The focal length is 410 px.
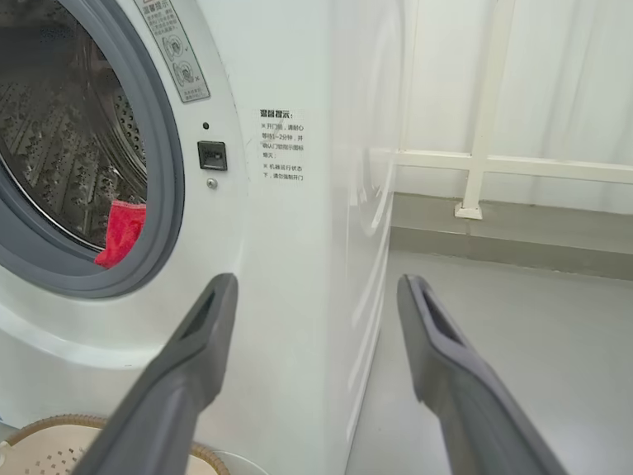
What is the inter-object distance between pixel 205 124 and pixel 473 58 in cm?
85.5

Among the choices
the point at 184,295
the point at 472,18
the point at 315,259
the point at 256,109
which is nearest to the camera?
the point at 256,109

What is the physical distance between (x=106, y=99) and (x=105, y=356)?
411mm

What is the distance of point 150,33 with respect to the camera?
0.844 ft

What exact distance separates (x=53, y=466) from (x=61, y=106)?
1.562ft

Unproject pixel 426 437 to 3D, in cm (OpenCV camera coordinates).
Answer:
(15.3, 28.2, 58.8)

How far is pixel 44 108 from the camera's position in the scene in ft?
1.736

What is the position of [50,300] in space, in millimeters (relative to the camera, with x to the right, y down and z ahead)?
(-289, 68, 426)

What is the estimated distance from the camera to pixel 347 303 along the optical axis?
365 millimetres

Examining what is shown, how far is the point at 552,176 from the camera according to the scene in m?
0.993

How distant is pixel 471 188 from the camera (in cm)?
101.5

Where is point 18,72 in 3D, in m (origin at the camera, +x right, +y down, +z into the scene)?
(-0.368, -0.203, 0.465)

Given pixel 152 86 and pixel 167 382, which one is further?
pixel 152 86

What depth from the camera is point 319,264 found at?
284mm

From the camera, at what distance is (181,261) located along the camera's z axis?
0.345m

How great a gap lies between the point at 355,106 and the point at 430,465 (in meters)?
0.490

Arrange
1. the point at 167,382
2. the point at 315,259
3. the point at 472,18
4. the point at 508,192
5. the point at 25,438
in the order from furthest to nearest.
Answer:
the point at 508,192, the point at 472,18, the point at 25,438, the point at 315,259, the point at 167,382

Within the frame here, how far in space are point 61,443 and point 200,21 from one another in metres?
0.487

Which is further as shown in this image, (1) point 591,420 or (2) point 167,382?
(1) point 591,420

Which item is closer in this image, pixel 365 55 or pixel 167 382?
pixel 167 382

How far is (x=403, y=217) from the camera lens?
41.01 inches

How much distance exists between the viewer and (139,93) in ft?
0.916

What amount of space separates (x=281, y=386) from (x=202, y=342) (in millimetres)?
295
